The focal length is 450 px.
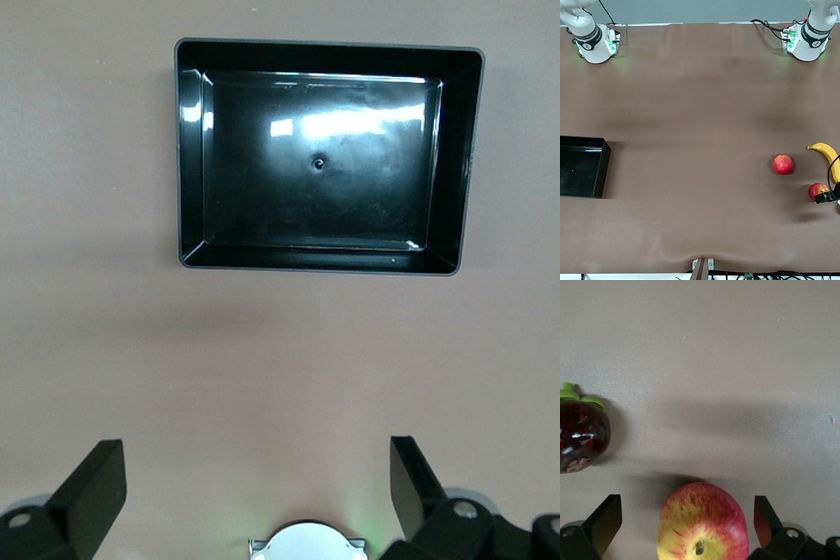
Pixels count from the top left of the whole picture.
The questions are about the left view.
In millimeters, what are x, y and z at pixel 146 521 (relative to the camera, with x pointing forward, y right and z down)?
(725, -215, 389)

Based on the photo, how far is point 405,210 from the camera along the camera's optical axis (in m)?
0.594

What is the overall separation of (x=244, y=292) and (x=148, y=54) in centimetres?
32.4

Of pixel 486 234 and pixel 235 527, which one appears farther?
pixel 235 527

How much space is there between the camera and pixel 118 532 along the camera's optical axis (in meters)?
0.731

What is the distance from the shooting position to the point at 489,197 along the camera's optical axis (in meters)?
0.585

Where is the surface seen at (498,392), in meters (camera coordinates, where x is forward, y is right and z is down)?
(0.651, 0.320, 0.165)

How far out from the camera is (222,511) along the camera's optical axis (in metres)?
0.716

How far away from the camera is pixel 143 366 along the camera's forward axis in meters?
0.658

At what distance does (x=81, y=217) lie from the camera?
1.992 feet

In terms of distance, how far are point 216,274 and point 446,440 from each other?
42.3 cm

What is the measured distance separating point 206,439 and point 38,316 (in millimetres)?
302

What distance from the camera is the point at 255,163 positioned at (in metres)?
0.585

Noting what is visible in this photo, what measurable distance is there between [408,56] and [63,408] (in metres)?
0.664

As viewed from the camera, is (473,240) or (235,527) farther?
(235,527)

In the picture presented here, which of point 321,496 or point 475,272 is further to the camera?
point 321,496

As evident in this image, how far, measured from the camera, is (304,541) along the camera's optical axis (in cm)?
68.7
